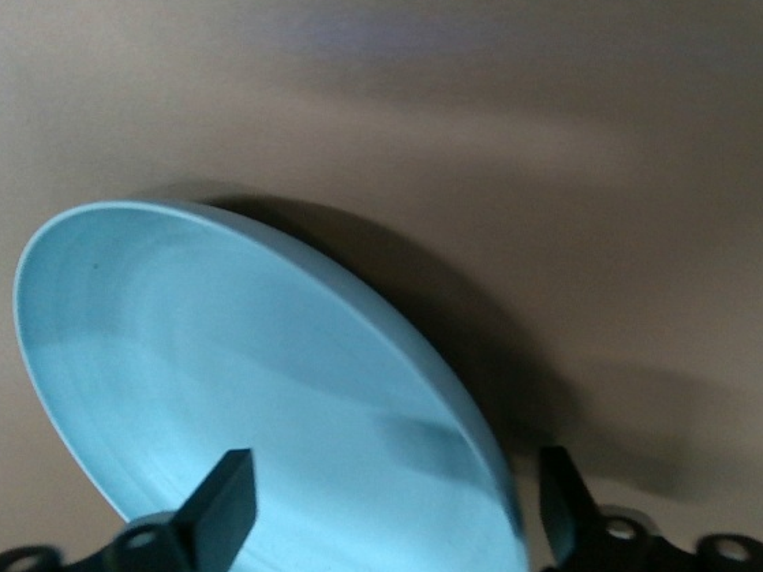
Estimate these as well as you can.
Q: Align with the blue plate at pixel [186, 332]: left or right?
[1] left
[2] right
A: [1] left
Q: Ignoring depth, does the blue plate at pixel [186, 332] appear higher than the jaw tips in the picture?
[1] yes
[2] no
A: [1] yes
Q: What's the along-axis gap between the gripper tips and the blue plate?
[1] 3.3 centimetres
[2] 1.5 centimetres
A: [1] 3.3 centimetres
